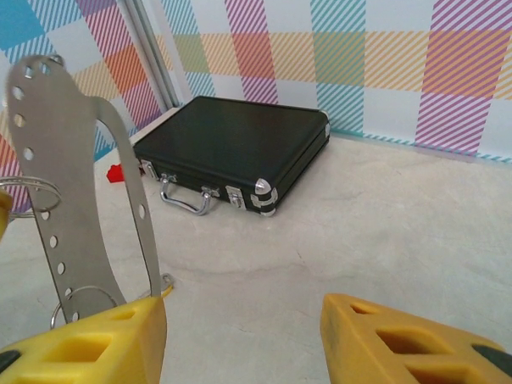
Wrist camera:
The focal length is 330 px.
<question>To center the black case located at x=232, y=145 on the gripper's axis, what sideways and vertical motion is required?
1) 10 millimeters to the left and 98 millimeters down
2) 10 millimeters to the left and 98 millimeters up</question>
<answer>1</answer>
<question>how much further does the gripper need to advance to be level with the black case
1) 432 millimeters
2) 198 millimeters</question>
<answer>1</answer>
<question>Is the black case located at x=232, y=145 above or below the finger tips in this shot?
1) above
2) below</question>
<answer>1</answer>
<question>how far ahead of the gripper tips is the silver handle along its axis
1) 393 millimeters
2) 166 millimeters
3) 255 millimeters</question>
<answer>1</answer>
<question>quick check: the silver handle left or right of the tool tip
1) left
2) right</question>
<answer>1</answer>
